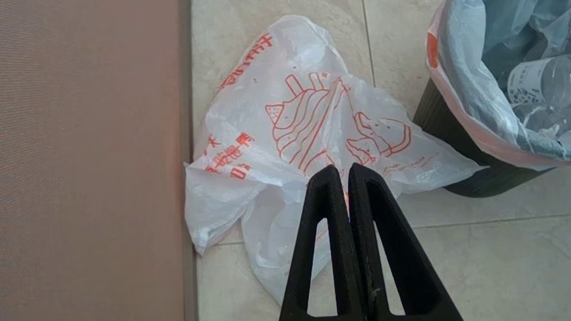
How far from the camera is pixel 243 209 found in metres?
0.614

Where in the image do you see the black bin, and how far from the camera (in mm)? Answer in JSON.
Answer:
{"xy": [473, 173], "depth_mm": 601}

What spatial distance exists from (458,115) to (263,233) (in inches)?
12.04

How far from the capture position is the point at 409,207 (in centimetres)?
69.3

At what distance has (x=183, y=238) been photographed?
61.6 centimetres

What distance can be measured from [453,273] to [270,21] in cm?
52.4

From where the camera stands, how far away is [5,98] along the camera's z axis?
313 mm

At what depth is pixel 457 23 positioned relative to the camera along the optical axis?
458 mm

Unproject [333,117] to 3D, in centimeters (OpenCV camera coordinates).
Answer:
(6.8, -6.1, 66.3)

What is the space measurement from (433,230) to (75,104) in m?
0.513

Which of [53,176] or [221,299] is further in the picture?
[221,299]

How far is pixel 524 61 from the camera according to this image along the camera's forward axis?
1.912ft

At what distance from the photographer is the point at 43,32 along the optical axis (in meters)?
0.364

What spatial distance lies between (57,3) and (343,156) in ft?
1.283

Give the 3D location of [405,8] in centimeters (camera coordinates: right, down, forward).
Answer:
(21.6, -27.3, 84.1)

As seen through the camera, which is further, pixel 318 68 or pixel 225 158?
pixel 318 68

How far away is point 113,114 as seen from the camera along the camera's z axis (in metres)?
0.459

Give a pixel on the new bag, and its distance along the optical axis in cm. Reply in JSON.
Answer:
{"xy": [293, 125], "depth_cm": 67.0}

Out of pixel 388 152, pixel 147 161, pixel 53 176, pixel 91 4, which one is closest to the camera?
pixel 53 176
